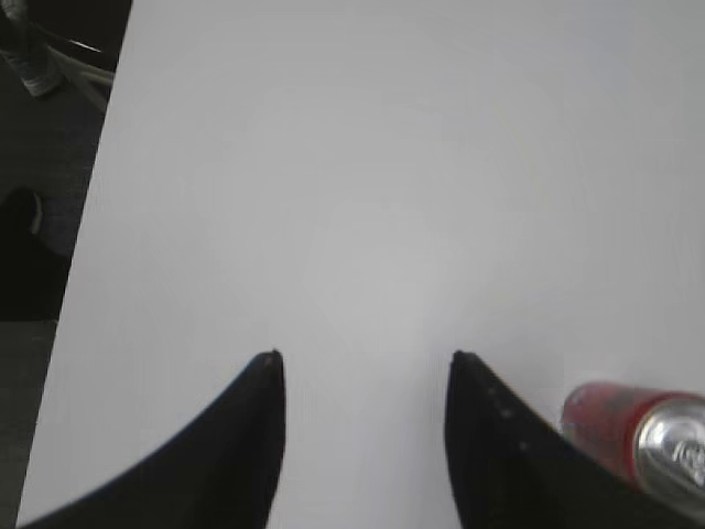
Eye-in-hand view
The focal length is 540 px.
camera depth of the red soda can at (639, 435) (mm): 243
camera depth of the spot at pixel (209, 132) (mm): 455
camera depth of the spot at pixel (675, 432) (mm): 240
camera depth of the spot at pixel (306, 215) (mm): 427
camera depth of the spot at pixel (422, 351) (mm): 392
